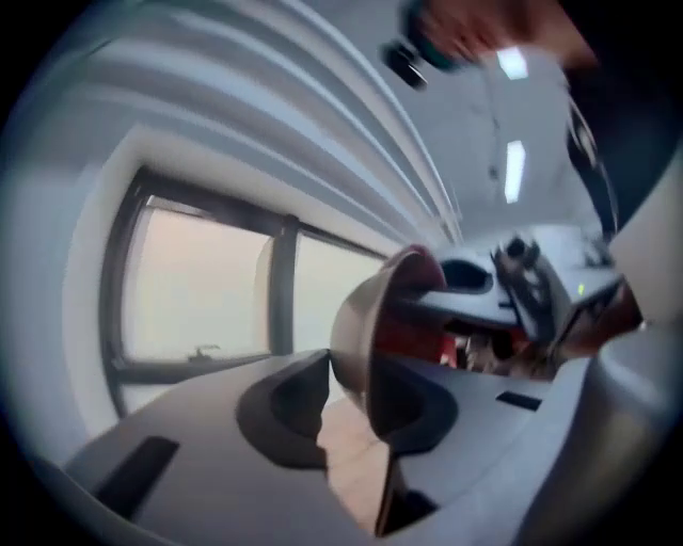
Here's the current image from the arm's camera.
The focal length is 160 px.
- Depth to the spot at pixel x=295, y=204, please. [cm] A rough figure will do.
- 81 centimeters
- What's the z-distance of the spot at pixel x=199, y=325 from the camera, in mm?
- 606 millimeters
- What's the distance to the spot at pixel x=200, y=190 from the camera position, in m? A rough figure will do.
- 0.62 meters
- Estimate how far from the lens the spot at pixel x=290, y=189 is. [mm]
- 719 millimeters
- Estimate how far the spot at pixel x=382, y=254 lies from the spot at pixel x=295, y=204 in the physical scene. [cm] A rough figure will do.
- 109 centimeters
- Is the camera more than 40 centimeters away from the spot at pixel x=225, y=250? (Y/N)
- Y
